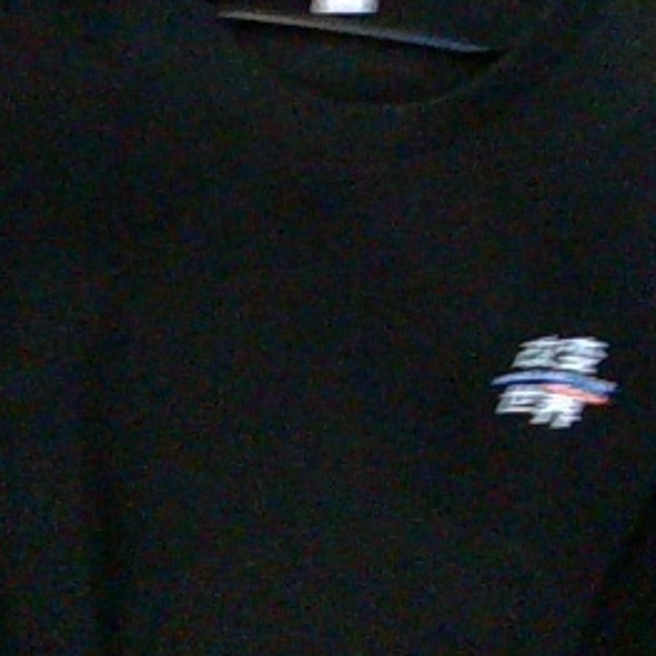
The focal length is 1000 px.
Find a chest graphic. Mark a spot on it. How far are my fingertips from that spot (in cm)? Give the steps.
Where the fingertips would meet: at (402, 444), depth ≈ 10.2 cm
Chest graphic: at (564, 380), depth ≈ 34.4 cm
Ahead = object depth − fingertip depth = 34.4 − 10.2 = 24.2 cm
Right of the fingertips ≈ 8.1 cm
Down from the fingertips ≈ 2.2 cm
Straight-line distance = √(ahead² + right² + down²) = √(24.2² + 8.1² + 2.2²) = 25.6 cm
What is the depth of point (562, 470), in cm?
36.4
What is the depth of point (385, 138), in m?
0.30
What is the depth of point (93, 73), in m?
0.29
